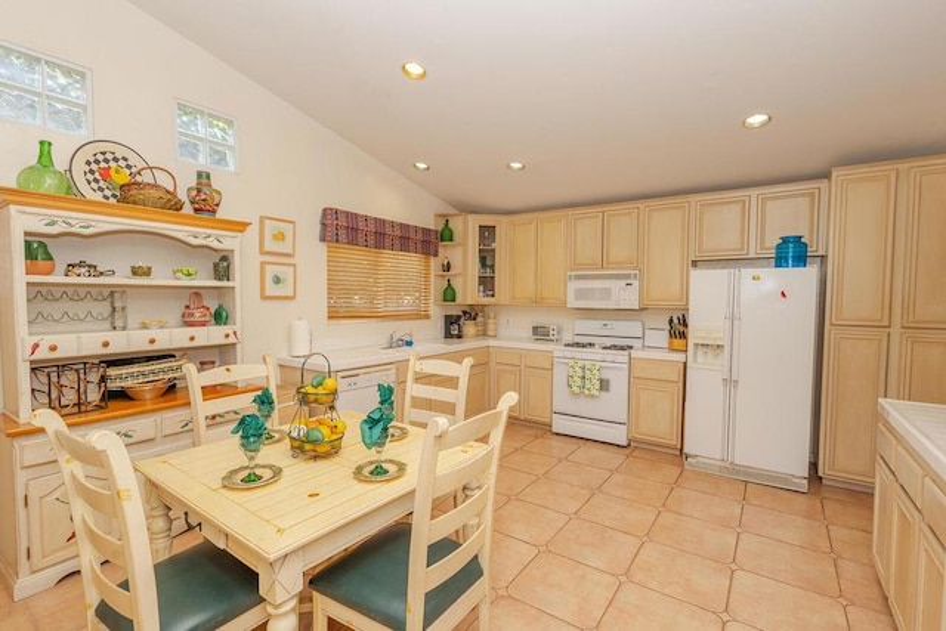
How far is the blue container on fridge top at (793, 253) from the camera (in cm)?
330.3
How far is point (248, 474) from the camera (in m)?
1.502
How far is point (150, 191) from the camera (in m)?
2.475
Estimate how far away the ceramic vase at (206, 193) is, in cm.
283.0
